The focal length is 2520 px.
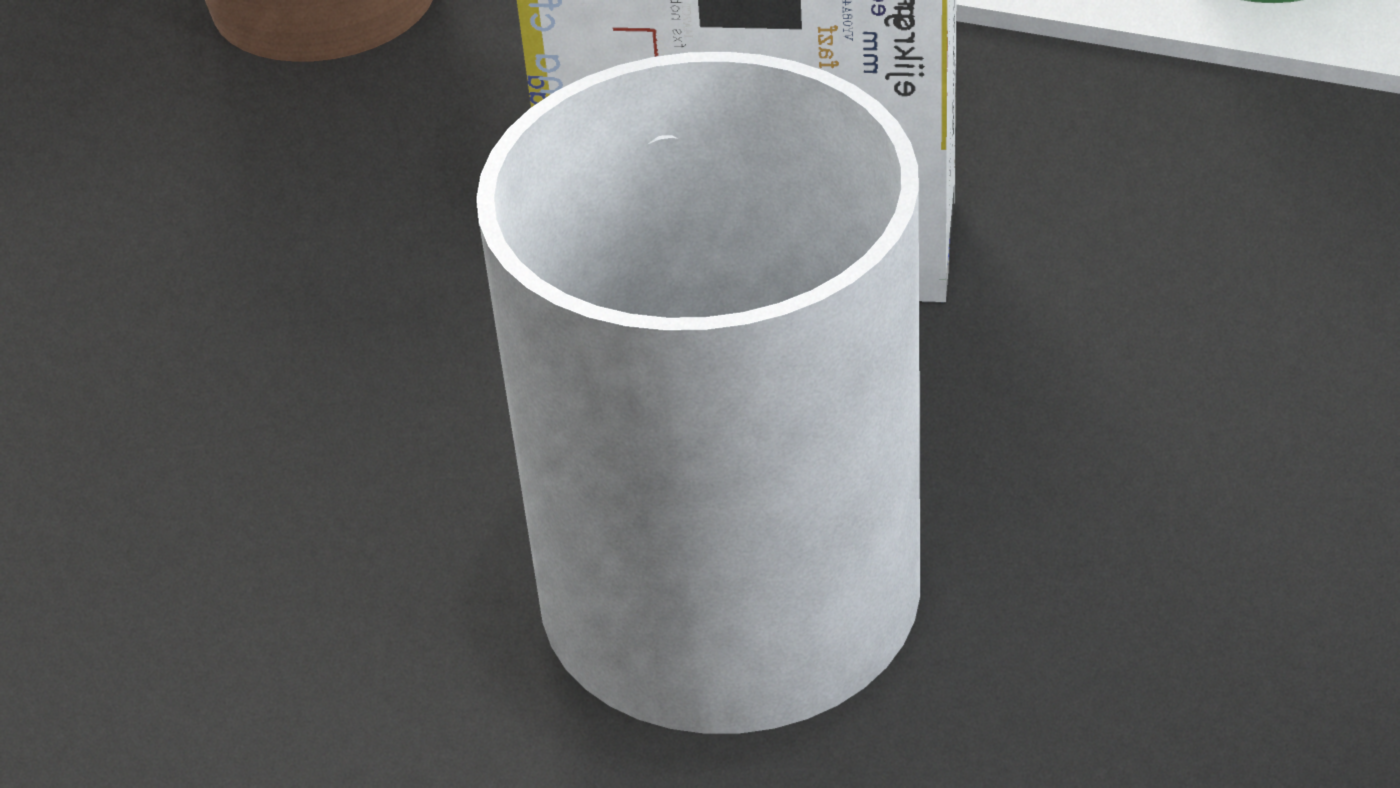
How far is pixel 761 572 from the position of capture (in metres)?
0.46

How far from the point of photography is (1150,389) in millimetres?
552

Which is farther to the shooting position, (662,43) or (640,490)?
(662,43)

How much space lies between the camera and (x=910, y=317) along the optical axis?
450 mm

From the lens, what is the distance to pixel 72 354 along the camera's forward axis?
582mm

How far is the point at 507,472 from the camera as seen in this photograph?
1.789 ft

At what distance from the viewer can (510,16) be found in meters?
0.67

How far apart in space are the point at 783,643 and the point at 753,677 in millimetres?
10

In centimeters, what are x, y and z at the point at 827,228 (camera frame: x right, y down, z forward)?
(2.5, -3.2, 48.8)

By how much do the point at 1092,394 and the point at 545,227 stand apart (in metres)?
0.14

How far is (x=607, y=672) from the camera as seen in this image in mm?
489

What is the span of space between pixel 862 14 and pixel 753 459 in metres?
0.13

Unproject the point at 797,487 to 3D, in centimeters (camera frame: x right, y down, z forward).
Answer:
(1.7, 1.7, 44.7)

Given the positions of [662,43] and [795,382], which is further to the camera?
[662,43]

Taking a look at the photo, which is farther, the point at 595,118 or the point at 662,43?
the point at 662,43

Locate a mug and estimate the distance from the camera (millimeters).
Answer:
[721,434], 434 millimeters

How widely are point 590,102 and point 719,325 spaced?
7.2 cm

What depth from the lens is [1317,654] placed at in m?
0.49
